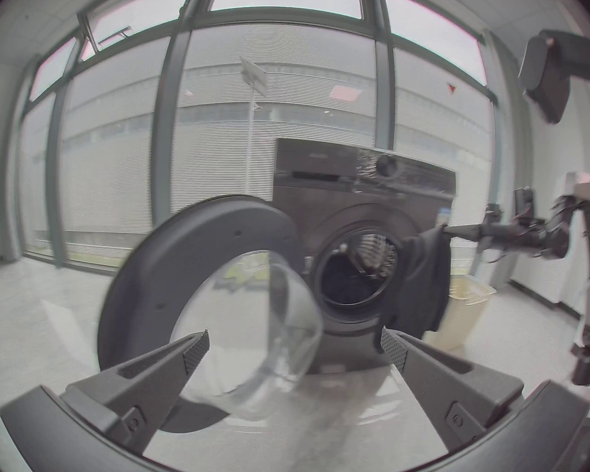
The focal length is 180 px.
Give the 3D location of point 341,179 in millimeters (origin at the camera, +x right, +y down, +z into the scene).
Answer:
(113, -139, 436)

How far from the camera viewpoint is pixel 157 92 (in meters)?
0.790

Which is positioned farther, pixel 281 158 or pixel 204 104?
pixel 204 104

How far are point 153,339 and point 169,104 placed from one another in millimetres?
1327

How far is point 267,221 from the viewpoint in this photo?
274mm

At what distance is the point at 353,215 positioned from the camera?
0.469 metres

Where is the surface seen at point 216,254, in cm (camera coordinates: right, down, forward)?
(-9.2, 2.2, 20.5)

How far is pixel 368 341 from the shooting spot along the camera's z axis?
0.598 m

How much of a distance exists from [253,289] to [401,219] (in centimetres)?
44.4

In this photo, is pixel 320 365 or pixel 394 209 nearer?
pixel 394 209

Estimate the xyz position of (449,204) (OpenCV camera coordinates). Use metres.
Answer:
(0.480, -0.102, 0.470)

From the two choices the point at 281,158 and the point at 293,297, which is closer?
the point at 293,297

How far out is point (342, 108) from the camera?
1.041 meters

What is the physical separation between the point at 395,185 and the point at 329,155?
0.197 m

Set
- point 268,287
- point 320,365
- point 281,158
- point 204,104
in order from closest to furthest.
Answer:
point 268,287, point 281,158, point 320,365, point 204,104

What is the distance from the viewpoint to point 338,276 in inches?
25.08

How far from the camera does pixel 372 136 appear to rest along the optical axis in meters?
1.063

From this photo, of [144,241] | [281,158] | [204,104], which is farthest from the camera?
[204,104]

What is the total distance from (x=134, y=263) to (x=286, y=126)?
3.853ft

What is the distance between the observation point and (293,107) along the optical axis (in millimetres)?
1041

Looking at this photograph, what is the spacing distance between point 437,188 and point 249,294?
571mm

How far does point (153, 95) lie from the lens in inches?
31.38

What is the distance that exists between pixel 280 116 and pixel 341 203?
0.924 meters
